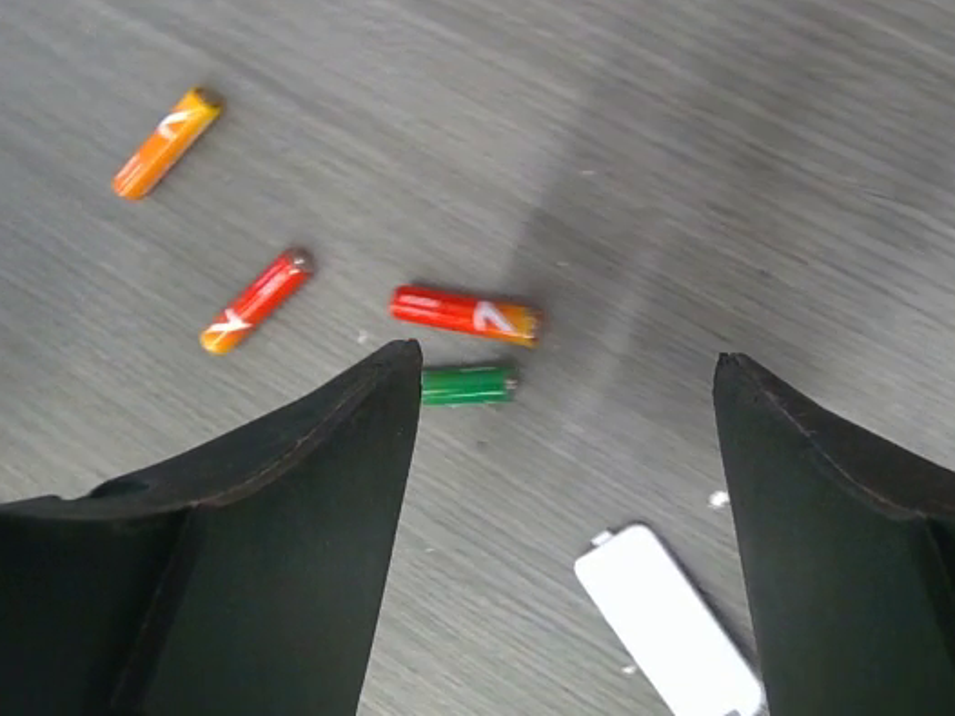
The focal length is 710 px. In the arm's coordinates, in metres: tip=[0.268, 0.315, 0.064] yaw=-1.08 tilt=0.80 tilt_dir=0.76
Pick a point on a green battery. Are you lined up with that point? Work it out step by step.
Green battery: pixel (485, 384)
Where the gripper would land, going straight down: (613, 327)
Error right in the picture ≈ -0.034 m
Error up in the picture ≈ -0.016 m
Picture right, in the arm's axes = (cos(yaw), sin(yaw)) = (cos(-1.08), sin(-1.08)) = (0.471, -0.882)
Picture up, in the arm's axes = (-sin(yaw), cos(yaw)) = (0.882, 0.471)
Move = error right · picture right + error up · picture up = -0.034 · (0.471, -0.882) + (-0.016) · (0.882, 0.471) = (-0.030, 0.022) m
New position = tip + move = (0.268, 0.315) + (-0.030, 0.022) = (0.238, 0.337) m
Length of the move = √((-0.030)² + 0.022²) = 0.037 m
Lined up (within 0.02 m)? 0.037 ≥ 0.02, so no
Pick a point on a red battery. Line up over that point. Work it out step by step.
Red battery: pixel (291, 269)
Where the gripper would land, going straight down: (613, 327)
Error right in the picture ≈ -0.094 m
Error up in the picture ≈ 0.014 m
Picture right, in the arm's axes = (cos(yaw), sin(yaw)) = (cos(-1.08), sin(-1.08)) = (0.471, -0.882)
Picture up, in the arm's axes = (-sin(yaw), cos(yaw)) = (0.882, 0.471)
Move = error right · picture right + error up · picture up = -0.094 · (0.471, -0.882) + 0.014 · (0.882, 0.471) = (-0.032, 0.090) m
New position = tip + move = (0.268, 0.315) + (-0.032, 0.090) = (0.236, 0.405) m
Length of the move = √((-0.032)² + 0.090²) = 0.096 m
Lined up already (within 0.02 m)? 0.096 ≥ 0.02, so no
